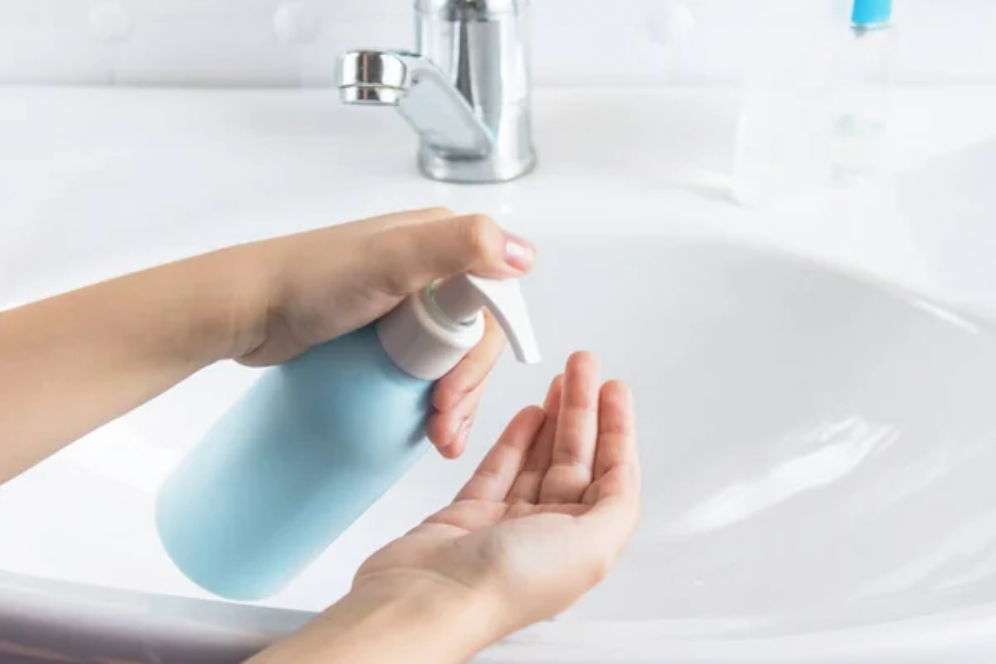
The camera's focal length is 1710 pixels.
Measure how far the faucet spout near (415, 100) and the soap dispenser bottle near (322, 440) are from each other. 0.254 m.
Measure how far the surface at (369, 364) and the pump nozzle near (455, 324) are from each other. 0.036 m.
Measure how far the surface at (648, 53) and the surface at (493, 93) are from each other. 0.131 m.
The soap dispenser bottle near (322, 440) closer than 0.3 m to the lens? True or false? False.
Figure out whether the pump nozzle near (455, 324) or the surface at (648, 53) is nearer the camera. The pump nozzle near (455, 324).
What's the camera's distance to the surface at (704, 429)? 0.859 m.
Depth reading at the faucet spout near (415, 100)? 0.844 m.
